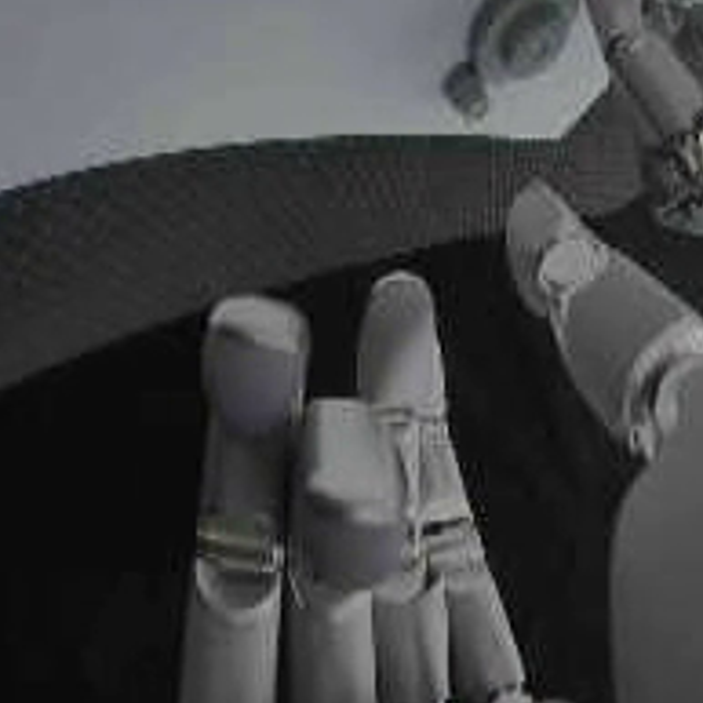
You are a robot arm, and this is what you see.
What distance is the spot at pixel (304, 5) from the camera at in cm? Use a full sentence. The spot at pixel (304, 5) appears at a camera distance of 17.1 cm.
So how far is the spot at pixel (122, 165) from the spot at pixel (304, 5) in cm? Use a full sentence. The direct distance between the spot at pixel (122, 165) and the spot at pixel (304, 5) works out to 8.4 cm.
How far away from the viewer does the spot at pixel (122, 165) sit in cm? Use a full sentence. The distance from the camera to the spot at pixel (122, 165) is 19.1 cm.
